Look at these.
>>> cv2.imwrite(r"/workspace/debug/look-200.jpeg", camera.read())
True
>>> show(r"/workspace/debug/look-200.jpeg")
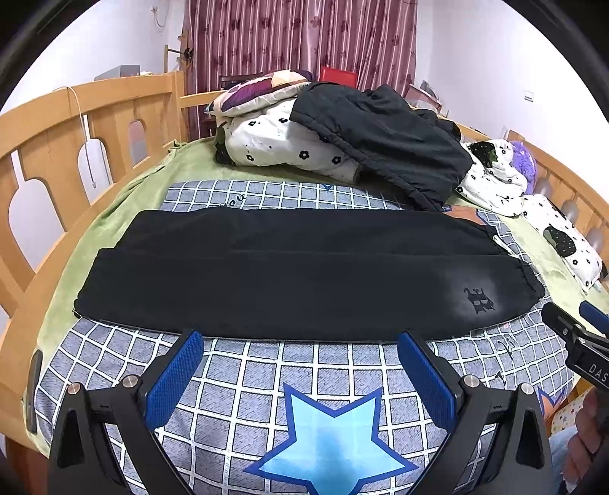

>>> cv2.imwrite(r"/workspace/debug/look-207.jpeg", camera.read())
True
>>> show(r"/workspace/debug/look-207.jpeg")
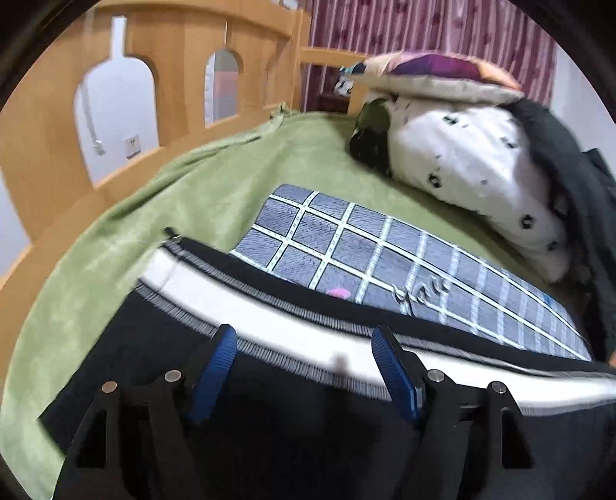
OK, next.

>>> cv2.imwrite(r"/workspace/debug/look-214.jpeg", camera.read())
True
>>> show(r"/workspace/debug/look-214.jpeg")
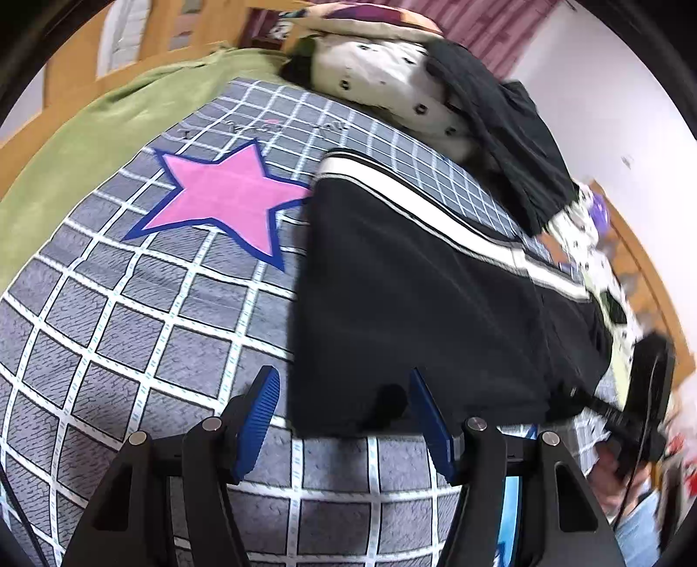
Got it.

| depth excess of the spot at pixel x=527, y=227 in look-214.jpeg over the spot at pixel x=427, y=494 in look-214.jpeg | 354 millimetres |
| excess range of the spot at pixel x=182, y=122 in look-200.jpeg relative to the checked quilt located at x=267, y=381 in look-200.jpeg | 605 millimetres |
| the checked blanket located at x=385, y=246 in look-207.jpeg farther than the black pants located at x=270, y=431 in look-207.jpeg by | 107 millimetres |
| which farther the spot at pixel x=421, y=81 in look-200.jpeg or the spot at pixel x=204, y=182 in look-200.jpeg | The spot at pixel x=421, y=81 in look-200.jpeg |
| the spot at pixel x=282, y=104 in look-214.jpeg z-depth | 314 millimetres |
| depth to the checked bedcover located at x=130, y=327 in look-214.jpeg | 110 millimetres |
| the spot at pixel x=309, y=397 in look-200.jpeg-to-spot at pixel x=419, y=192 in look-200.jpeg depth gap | 274 millimetres |
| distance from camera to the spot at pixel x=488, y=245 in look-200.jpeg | 445 millimetres |
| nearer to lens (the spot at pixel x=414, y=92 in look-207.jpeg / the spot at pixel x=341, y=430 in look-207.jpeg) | The spot at pixel x=341, y=430 in look-207.jpeg |
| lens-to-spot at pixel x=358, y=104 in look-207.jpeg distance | 544 millimetres |
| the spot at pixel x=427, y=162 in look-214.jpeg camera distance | 405 millimetres |
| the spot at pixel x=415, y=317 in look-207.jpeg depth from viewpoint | 172 millimetres |
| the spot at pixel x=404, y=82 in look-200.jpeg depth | 1732 millimetres |
